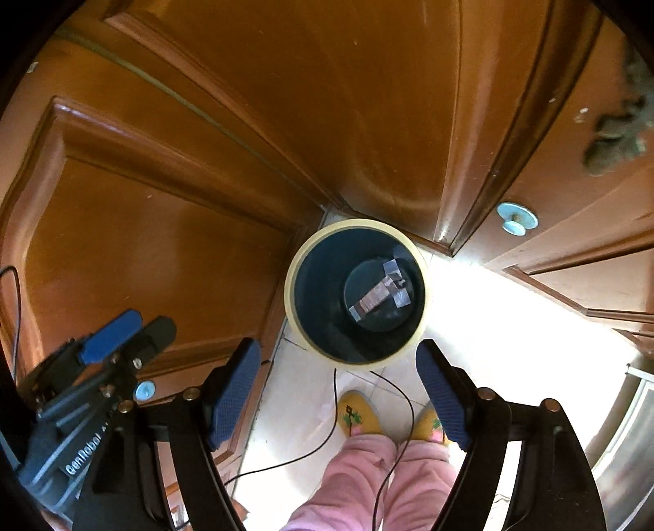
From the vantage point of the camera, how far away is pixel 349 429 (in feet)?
1.959

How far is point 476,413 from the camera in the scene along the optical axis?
0.213ft

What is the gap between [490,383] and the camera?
0.531 meters

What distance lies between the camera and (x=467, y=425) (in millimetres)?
63
